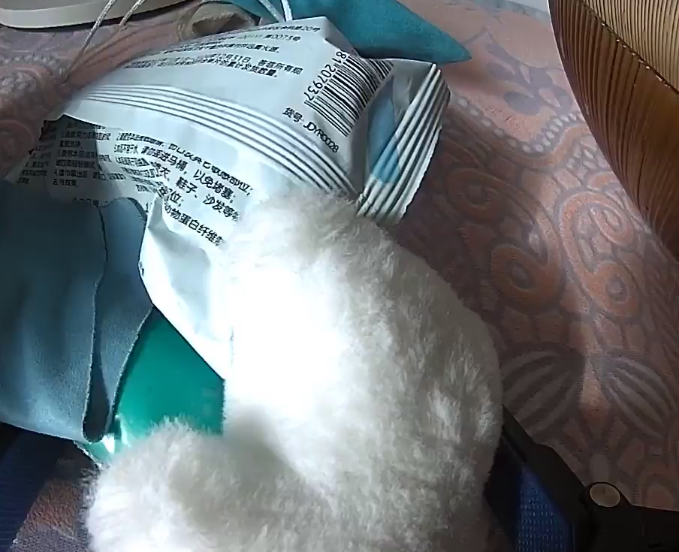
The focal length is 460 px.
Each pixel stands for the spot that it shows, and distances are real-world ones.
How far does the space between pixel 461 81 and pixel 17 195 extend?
0.196 m

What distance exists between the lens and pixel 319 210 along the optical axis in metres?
0.077

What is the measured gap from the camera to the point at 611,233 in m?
0.162

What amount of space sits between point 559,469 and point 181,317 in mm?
81

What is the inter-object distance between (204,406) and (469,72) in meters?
0.206

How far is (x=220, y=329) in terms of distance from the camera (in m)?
0.082

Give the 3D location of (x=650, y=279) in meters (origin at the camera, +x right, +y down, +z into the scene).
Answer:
(0.124, 0.002, 0.152)

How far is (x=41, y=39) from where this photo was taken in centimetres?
20.0

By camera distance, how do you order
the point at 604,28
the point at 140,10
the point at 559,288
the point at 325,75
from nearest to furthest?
the point at 325,75 → the point at 604,28 → the point at 559,288 → the point at 140,10

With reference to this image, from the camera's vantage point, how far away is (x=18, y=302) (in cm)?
8.4

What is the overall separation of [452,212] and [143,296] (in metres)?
0.107

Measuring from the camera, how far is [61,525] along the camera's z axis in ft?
0.275

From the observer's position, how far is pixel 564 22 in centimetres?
14.0

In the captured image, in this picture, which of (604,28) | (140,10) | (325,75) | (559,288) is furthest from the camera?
(140,10)

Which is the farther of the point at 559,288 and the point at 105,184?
the point at 559,288

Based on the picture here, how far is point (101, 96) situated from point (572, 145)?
0.633 feet

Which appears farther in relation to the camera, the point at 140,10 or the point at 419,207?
the point at 140,10

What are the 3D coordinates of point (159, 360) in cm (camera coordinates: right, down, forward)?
(-3.4, 1.7, 8.4)

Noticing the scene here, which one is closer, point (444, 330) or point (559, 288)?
point (444, 330)

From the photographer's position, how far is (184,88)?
0.093 meters

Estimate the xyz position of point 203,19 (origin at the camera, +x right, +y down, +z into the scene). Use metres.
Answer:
(-0.046, -0.092, 0.142)

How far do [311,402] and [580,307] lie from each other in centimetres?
11.4

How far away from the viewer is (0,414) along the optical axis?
0.248 ft
